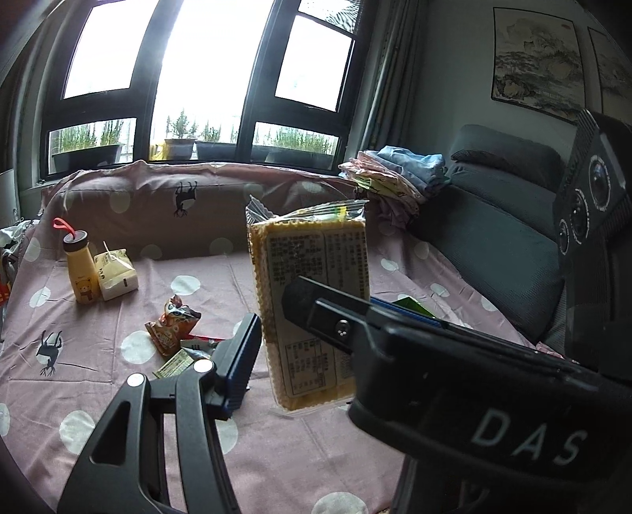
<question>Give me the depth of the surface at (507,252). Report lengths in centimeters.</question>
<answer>63.4 cm or so.</answer>
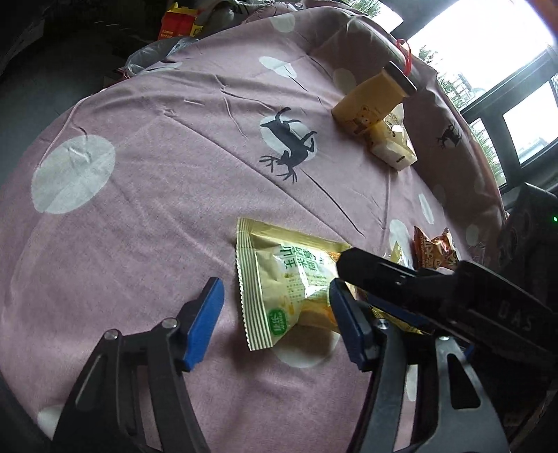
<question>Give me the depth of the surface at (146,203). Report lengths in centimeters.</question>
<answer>11.1 cm or so.</answer>
